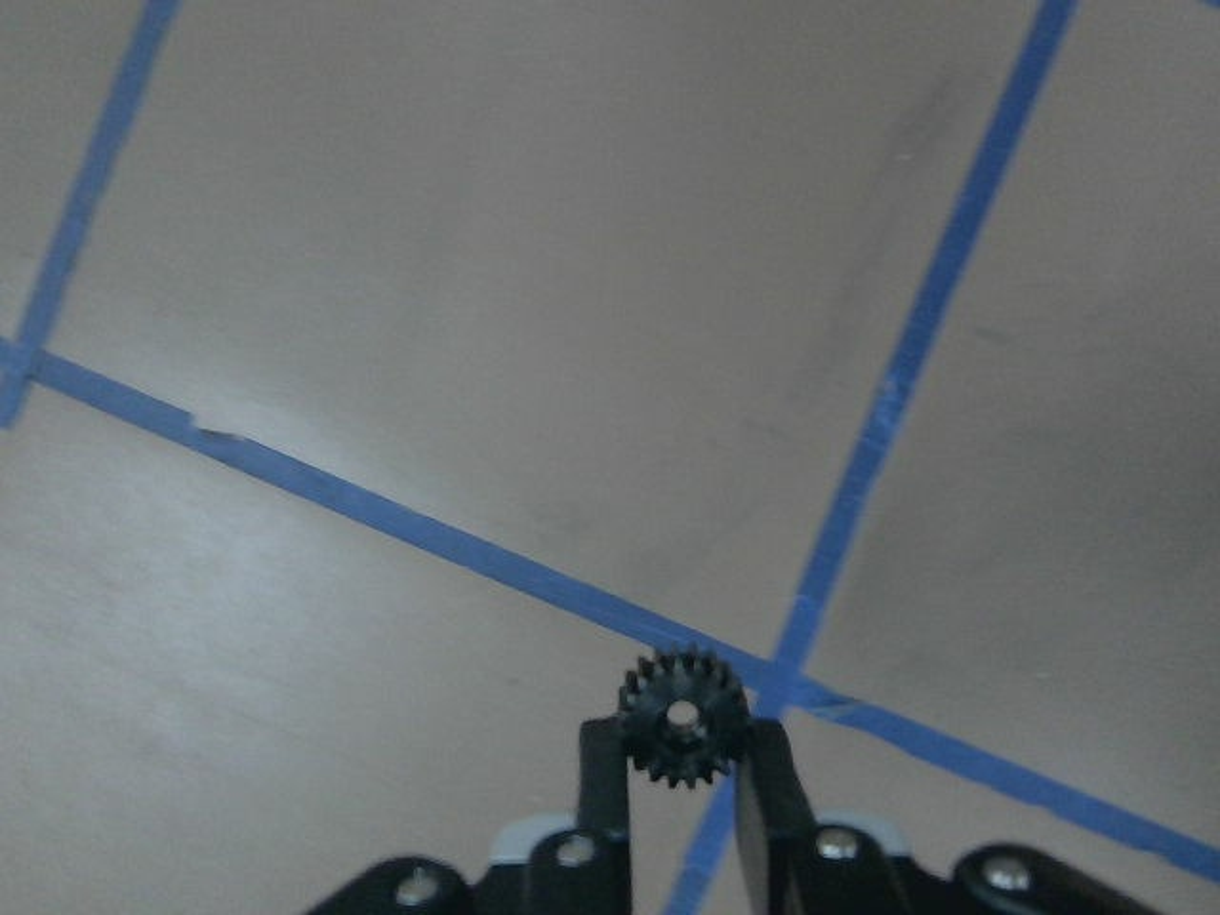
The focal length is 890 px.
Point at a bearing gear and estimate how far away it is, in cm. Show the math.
Location: (683, 713)
Edge pixels: (676, 650), (691, 785)
Size in pixels = √((691 − 676)² + (785 − 650)²) = 136 px
Actual size ≈ 2.3 cm
Depth = focal length × actual size ÷ size in pixels = 890 × 2.3 ÷ 136 = 15.1 cm
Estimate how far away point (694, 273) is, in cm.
26.3
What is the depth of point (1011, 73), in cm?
25.9
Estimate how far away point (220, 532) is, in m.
0.268
